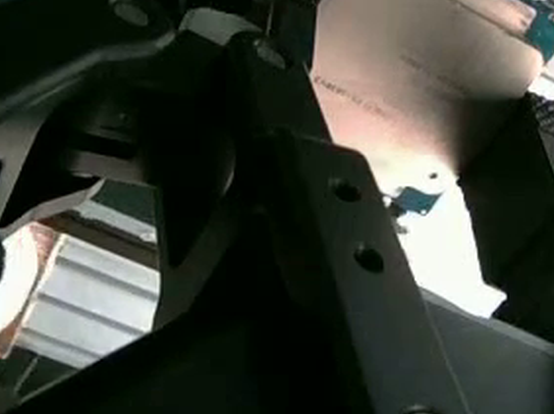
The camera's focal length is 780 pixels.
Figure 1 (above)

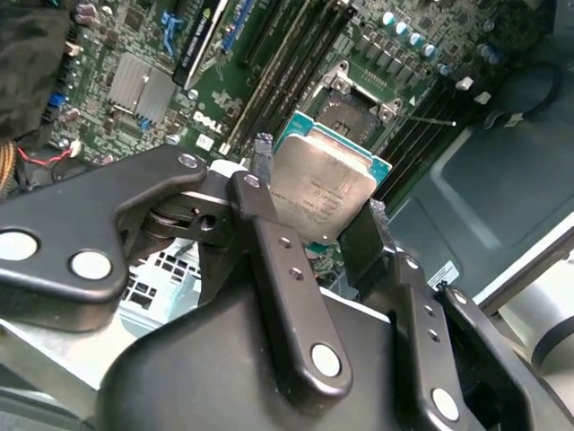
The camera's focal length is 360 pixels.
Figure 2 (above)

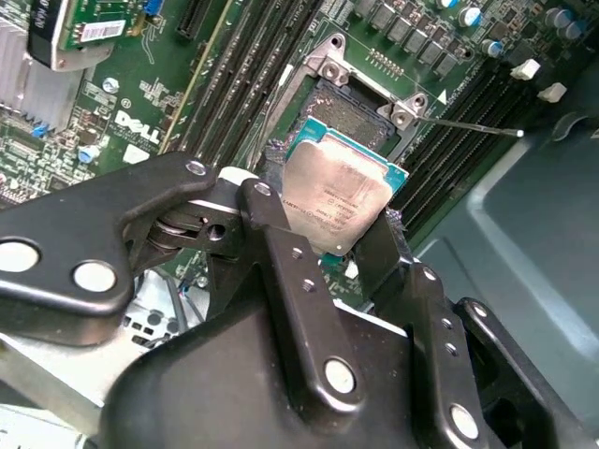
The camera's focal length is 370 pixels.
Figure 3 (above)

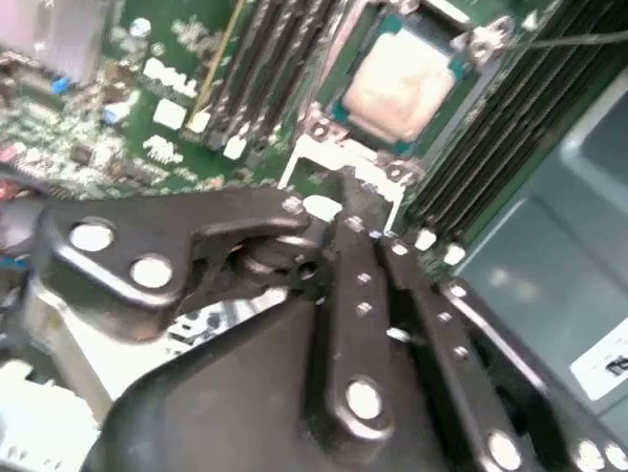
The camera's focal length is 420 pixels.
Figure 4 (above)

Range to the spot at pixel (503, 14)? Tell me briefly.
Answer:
0.186 metres from the camera.
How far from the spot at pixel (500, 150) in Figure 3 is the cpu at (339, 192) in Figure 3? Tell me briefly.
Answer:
Looks like 0.134 metres.
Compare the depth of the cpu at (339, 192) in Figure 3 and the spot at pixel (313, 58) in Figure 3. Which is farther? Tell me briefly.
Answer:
Looks like the spot at pixel (313, 58) in Figure 3.
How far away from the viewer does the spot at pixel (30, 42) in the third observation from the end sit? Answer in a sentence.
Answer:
It's about 0.216 metres away.
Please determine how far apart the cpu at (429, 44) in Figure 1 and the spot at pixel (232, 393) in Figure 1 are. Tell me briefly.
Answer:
Roughly 0.085 metres.
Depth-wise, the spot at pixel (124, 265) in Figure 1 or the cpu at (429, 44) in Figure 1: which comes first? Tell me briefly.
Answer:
Looks like the cpu at (429, 44) in Figure 1.
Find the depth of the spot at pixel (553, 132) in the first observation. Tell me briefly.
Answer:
Estimated at 0.136 metres.
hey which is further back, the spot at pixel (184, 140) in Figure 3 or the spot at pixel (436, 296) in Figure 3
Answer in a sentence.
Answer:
The spot at pixel (184, 140) in Figure 3 is deeper.
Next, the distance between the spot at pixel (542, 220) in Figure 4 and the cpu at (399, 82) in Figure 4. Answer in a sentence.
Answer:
It comes to 0.099 metres.
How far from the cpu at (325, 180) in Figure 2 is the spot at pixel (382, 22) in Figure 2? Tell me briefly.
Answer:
Best guess: 0.188 metres.
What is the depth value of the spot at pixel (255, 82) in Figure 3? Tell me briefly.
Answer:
Approximately 0.198 metres.
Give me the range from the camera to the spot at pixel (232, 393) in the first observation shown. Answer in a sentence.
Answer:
I'd estimate 0.070 metres.
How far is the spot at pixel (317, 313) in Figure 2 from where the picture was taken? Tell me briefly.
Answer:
Around 0.070 metres.
